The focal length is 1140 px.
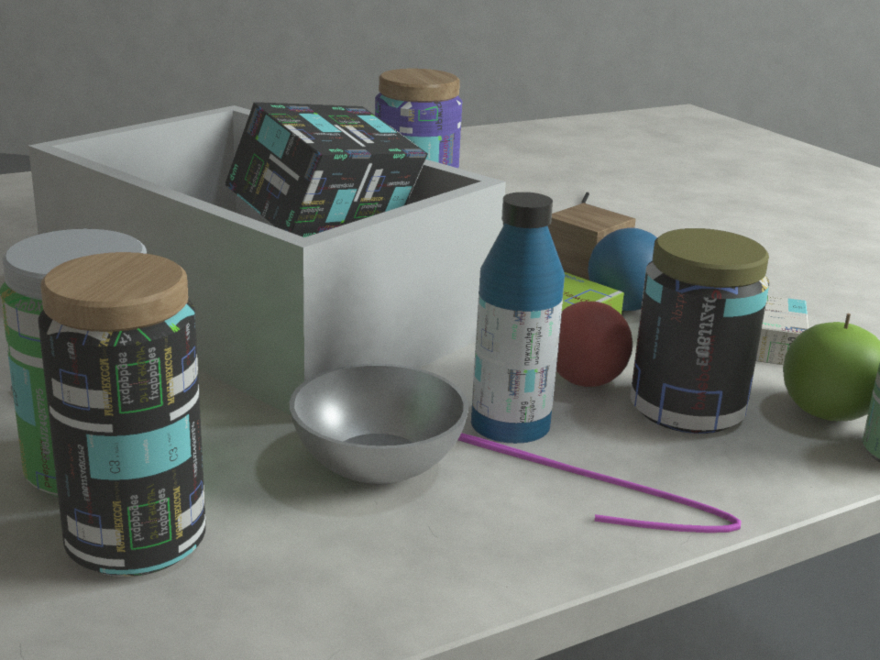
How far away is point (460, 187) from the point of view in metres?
0.836

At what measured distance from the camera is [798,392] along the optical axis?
749 millimetres

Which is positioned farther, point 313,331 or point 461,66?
point 461,66

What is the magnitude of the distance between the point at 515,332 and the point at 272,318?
0.156m

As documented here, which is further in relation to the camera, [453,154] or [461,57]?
[461,57]

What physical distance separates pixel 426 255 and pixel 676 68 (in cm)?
266.4

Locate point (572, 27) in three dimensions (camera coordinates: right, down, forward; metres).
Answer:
(0.379, -0.867, 3.249)

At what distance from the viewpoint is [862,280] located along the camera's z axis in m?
1.005

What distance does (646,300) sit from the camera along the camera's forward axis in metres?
0.729

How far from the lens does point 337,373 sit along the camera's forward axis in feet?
2.333

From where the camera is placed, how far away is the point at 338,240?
704mm

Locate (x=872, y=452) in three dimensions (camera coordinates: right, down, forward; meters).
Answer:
(0.272, 0.077, 0.715)

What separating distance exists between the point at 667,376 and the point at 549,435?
3.33 inches

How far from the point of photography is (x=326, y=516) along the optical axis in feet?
2.086

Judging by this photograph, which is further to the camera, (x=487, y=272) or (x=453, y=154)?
(x=453, y=154)

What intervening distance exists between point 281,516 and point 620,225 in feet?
1.441

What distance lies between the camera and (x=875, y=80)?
318.9 cm
